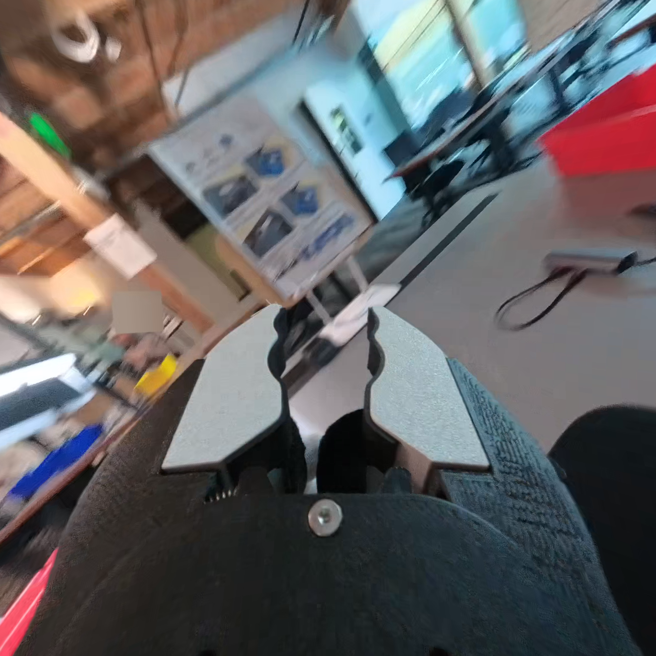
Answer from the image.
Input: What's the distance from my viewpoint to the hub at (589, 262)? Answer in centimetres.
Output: 37.0 cm.
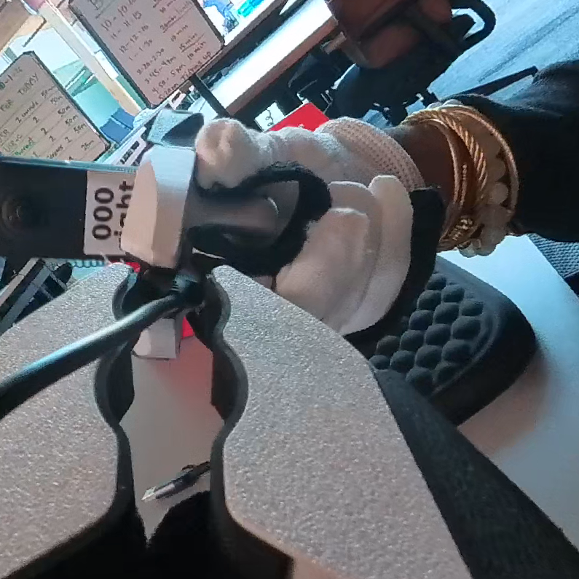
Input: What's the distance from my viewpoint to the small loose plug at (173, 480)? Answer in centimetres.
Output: 42.2 cm.
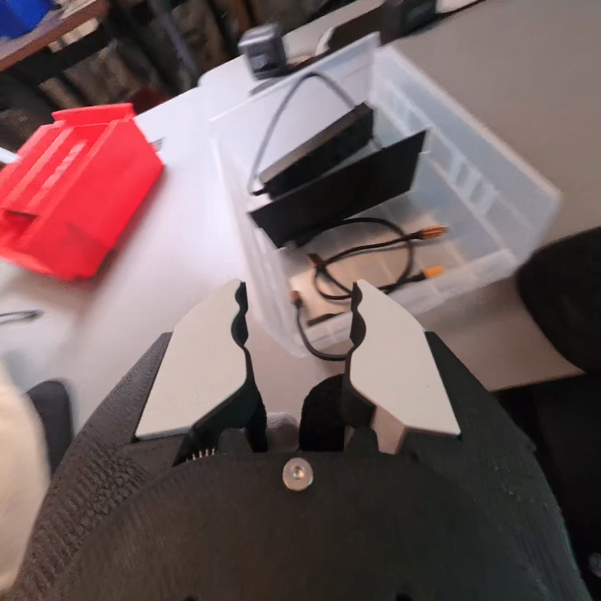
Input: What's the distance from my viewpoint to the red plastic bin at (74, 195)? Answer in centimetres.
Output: 37.5 cm.
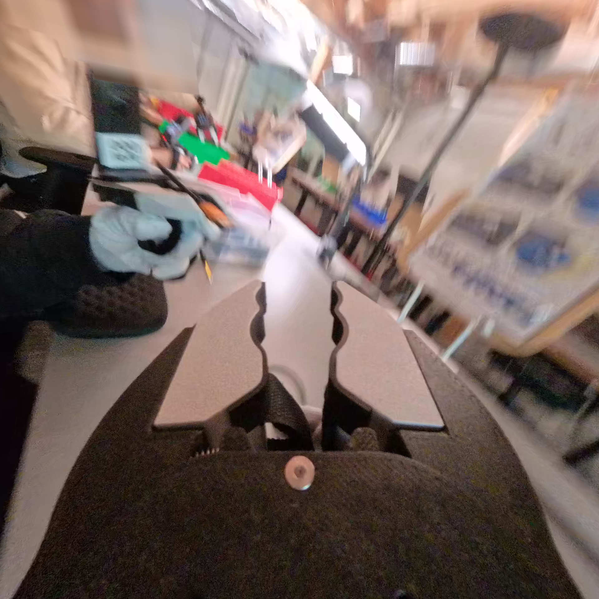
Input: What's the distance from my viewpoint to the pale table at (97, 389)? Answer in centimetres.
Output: 25.0 cm.
